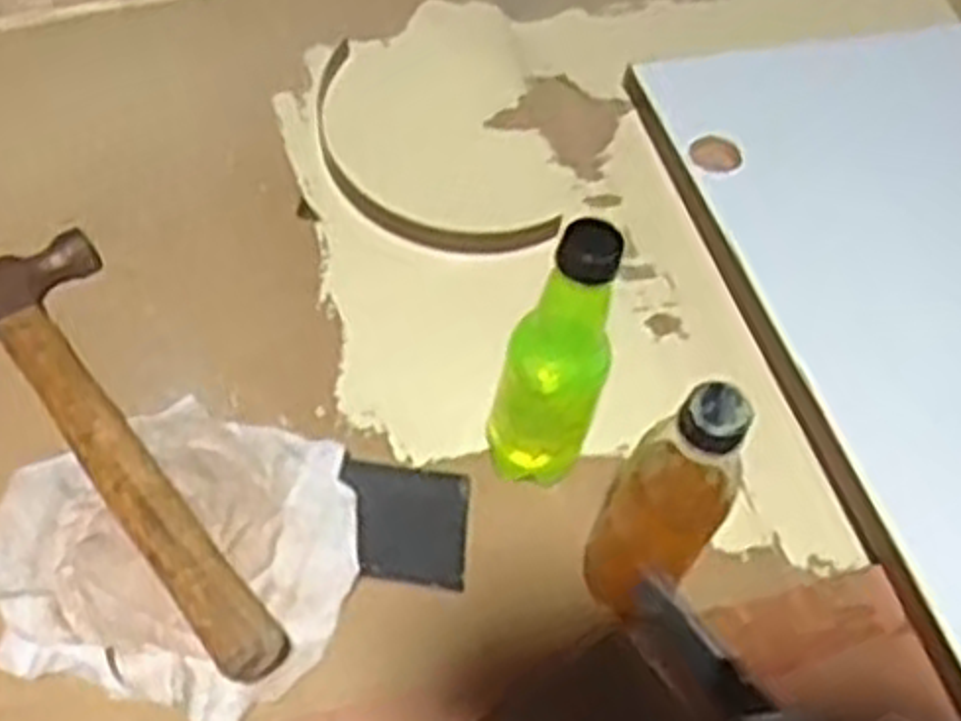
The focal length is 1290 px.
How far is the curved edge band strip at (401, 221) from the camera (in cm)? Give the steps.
Edges: (330, 55), (553, 239)
Physical size ≈ 20.1 cm
Apparent size = √((553 − 330)² + (239 − 55)²) = 289 px
Depth = focal length × physical size ÷ apparent size = 1290 × 20.1 ÷ 289 = 89.7 cm
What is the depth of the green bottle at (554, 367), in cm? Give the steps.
Edges: (595, 217), (526, 481)
Physical size ≈ 14.5 cm
Apparent size = √((595 − 526)² + (481 − 217)²) = 273 px
Depth = focal length × physical size ÷ apparent size = 1290 × 14.5 ÷ 273 = 68.5 cm
